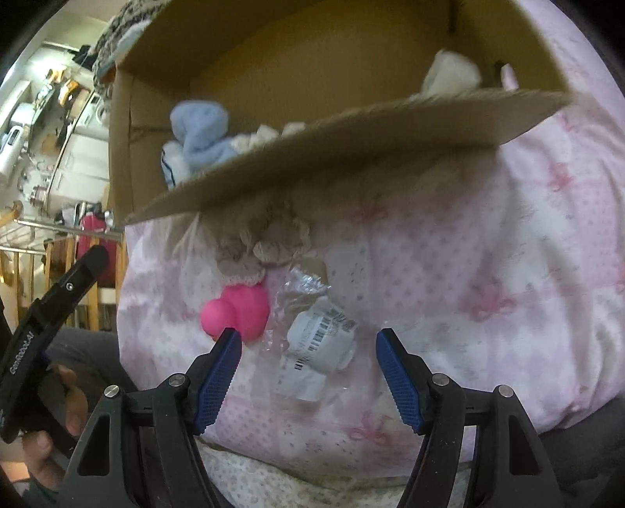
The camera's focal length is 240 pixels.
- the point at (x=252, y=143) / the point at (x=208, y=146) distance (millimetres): 54
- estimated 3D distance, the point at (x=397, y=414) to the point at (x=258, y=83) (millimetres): 268
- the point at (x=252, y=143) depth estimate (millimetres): 138
